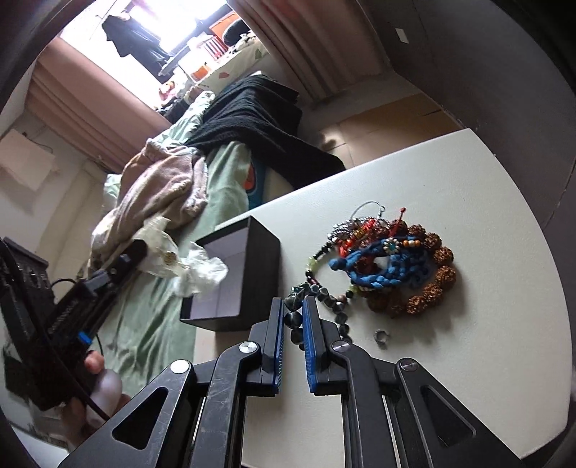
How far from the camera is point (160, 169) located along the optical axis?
0.49m

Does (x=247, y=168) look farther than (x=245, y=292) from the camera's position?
Yes

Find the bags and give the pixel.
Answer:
(187, 263)

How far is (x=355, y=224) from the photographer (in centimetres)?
21.8

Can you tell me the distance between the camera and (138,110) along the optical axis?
1171 millimetres

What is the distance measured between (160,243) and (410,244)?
207mm

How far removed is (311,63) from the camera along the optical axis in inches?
39.85

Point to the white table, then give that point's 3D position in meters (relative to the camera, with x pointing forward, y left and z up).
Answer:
(468,342), at (0.118, -0.137, -0.073)

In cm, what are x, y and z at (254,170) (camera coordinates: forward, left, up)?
(64.6, 11.2, 23.6)

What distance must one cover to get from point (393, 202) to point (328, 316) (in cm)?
13.6

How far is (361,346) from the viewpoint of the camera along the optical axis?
0.554ft

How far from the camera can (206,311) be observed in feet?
0.82

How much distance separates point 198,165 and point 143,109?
1.40m

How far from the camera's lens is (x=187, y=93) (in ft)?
4.07

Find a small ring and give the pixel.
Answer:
[381,337]

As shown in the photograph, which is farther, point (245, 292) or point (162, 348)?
point (162, 348)

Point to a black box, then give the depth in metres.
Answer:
(248, 266), 0.212 metres

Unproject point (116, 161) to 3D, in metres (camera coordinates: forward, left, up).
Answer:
(1.530, 1.702, 0.844)

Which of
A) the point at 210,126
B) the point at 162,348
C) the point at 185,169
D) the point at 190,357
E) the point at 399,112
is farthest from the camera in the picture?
the point at 399,112

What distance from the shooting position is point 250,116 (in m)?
0.65

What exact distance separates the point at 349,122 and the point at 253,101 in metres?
0.54

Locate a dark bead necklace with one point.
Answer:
(293, 319)
